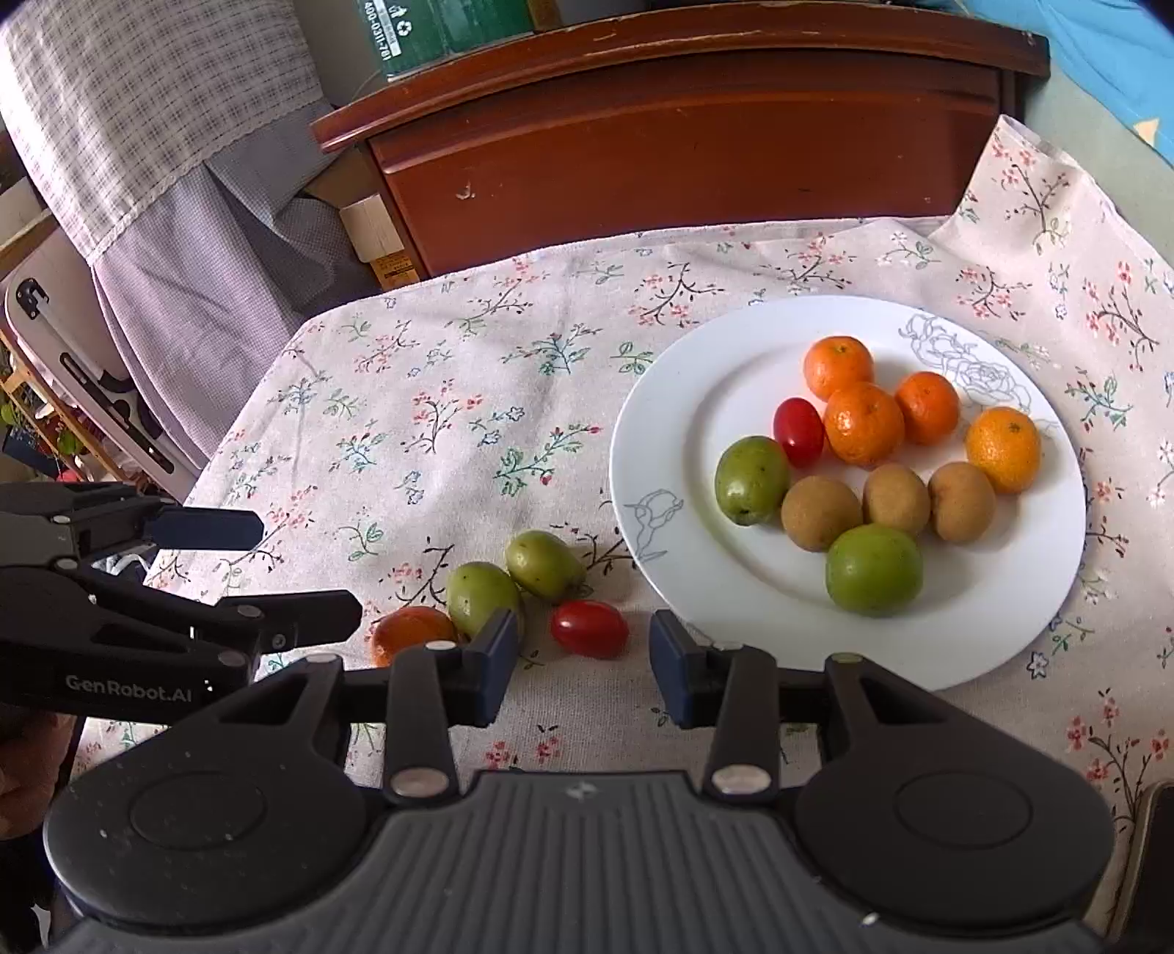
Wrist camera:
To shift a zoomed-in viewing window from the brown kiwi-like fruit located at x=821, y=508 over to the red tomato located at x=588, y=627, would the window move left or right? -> left
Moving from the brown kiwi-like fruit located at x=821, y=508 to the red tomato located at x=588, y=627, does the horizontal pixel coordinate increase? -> no
